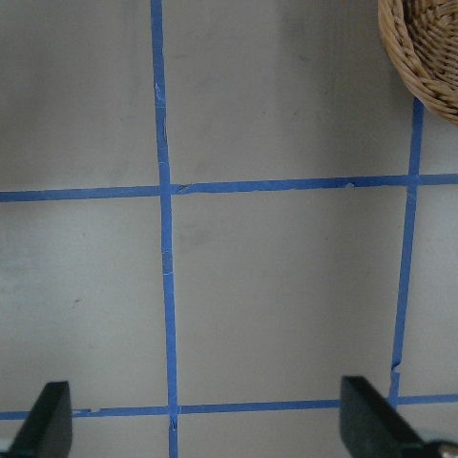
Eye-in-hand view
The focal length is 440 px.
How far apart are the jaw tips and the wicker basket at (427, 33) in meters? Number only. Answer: 0.380
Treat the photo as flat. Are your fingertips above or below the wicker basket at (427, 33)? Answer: below
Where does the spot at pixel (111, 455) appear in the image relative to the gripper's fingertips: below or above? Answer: below
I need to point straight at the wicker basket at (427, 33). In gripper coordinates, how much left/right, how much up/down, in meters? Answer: right: 0.211 and up: 0.207
